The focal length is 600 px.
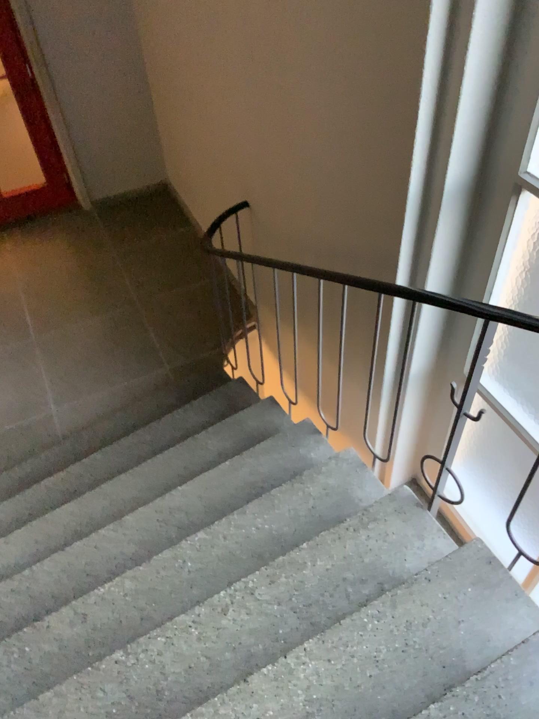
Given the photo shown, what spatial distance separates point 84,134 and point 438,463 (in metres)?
3.87

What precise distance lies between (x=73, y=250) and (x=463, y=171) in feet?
11.8

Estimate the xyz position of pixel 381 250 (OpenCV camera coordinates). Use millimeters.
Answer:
(409, -367, 2168)

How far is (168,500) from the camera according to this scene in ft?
8.25

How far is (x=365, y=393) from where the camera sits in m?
2.70

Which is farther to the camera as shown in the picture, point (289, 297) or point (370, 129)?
point (289, 297)

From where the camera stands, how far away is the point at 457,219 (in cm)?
195

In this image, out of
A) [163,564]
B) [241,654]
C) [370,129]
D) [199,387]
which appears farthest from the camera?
[199,387]

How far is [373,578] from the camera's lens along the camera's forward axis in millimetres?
1905

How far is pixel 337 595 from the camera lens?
1.87 m

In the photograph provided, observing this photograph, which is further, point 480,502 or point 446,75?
point 480,502

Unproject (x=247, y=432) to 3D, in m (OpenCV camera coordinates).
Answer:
(-0.10, 0.39, 2.88)

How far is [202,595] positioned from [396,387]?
1.07 meters

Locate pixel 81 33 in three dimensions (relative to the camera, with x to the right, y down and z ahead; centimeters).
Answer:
(-129, -219, 415)

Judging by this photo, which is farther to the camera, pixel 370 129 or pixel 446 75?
pixel 370 129

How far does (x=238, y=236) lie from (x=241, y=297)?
783 millimetres

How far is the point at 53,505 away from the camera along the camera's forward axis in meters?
2.81

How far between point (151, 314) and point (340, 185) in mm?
2196

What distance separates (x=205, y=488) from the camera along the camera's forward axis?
2.55m

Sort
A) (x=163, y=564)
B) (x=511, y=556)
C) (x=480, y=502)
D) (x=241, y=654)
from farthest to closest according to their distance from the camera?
(x=480, y=502) → (x=511, y=556) → (x=163, y=564) → (x=241, y=654)

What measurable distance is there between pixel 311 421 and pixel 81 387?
1.69 meters

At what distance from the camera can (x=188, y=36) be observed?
327 cm

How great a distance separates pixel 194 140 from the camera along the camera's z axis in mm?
3934
